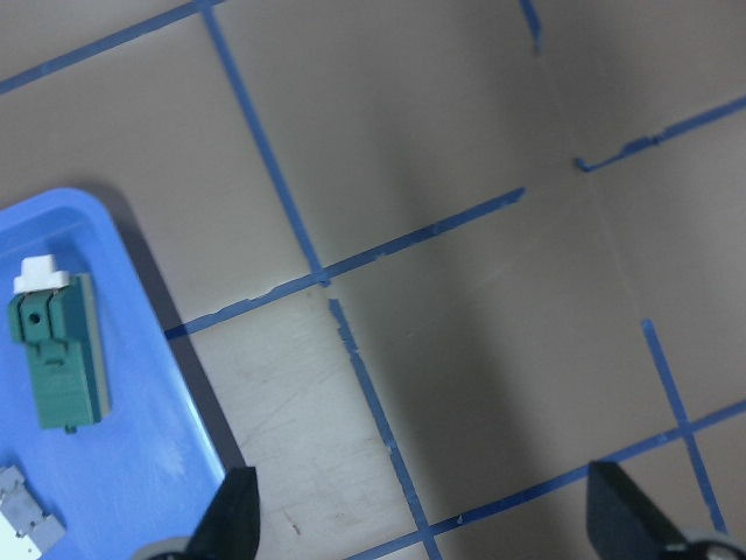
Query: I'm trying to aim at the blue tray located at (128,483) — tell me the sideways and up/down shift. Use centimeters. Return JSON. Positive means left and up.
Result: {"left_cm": 22.3, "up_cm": -14.4}
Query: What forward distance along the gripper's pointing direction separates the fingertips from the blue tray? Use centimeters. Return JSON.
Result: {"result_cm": 27.8}
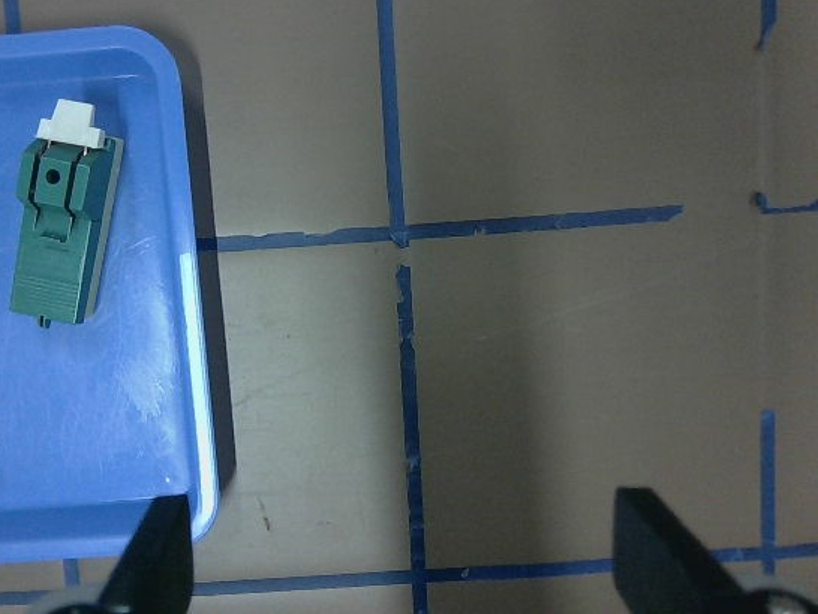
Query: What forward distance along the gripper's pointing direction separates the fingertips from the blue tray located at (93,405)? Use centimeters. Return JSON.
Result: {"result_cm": 29.8}
